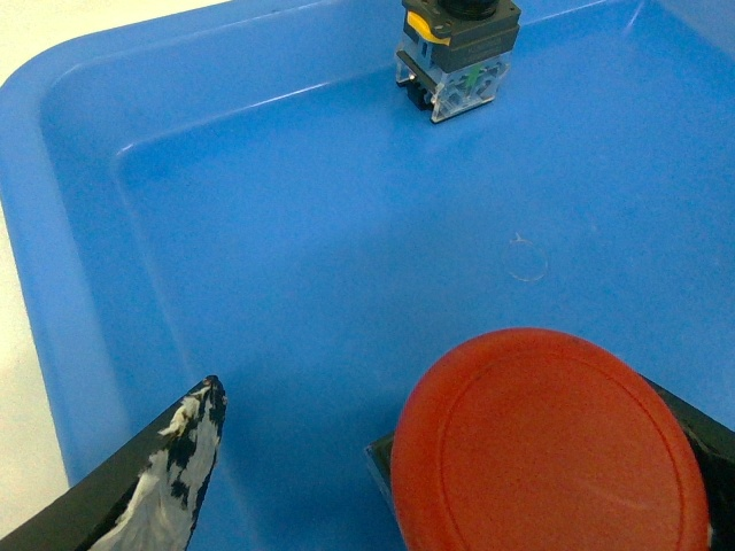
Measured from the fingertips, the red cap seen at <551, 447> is 4.1 cm away.
